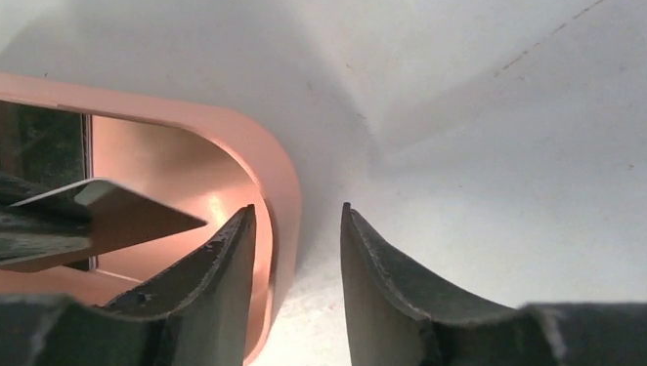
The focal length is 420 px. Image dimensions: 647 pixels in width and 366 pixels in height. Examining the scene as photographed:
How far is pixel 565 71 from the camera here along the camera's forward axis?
142 mm

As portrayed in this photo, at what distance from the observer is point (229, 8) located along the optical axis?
0.517ft

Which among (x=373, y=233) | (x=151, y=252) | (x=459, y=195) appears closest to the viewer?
(x=373, y=233)

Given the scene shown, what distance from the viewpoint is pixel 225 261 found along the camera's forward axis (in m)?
0.094

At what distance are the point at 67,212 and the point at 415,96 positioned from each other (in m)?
0.122

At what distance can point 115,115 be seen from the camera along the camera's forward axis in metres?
0.152

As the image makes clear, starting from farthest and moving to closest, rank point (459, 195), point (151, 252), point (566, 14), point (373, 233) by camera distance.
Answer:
point (151, 252), point (459, 195), point (566, 14), point (373, 233)

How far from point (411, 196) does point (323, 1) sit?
0.263 feet

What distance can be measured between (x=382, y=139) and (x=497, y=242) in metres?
0.059

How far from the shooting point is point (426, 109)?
15.5 cm

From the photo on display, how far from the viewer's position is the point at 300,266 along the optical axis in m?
0.186

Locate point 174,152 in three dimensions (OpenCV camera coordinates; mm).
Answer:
(-64, -13, 178)

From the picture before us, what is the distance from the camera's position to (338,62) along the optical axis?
0.511ft

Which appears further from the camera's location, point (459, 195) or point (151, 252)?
point (151, 252)

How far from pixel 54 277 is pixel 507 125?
21.1cm

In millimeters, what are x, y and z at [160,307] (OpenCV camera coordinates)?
(-26, 20, 66)

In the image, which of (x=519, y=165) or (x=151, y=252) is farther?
(x=151, y=252)

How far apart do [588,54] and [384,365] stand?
0.124 meters

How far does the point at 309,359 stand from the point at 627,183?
0.484ft

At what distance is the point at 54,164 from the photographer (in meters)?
0.190

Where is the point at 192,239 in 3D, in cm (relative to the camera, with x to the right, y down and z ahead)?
(-6.0, 2.6, 18.9)

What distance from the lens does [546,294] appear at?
0.166 m

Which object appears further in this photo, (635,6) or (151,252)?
(151,252)
